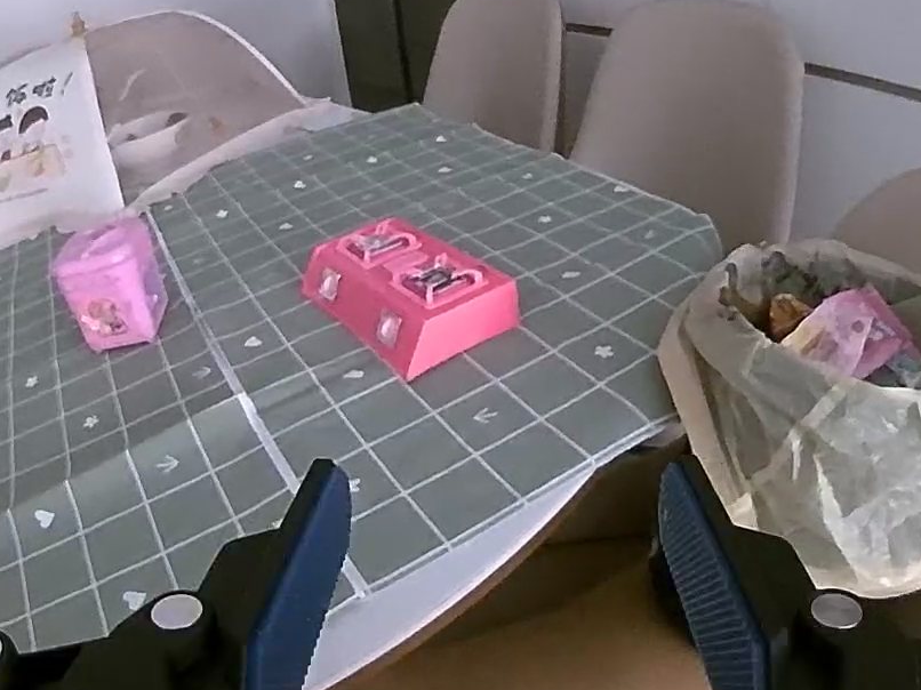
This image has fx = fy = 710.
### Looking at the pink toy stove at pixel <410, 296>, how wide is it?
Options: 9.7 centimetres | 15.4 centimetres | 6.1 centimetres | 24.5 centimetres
9.7 centimetres

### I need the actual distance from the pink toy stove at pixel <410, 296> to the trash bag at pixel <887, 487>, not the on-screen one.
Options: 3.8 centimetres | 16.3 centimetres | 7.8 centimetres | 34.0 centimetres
34.0 centimetres

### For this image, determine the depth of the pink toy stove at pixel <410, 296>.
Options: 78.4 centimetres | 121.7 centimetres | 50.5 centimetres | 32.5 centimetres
50.5 centimetres

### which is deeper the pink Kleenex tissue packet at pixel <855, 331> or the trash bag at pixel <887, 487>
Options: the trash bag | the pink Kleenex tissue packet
the pink Kleenex tissue packet

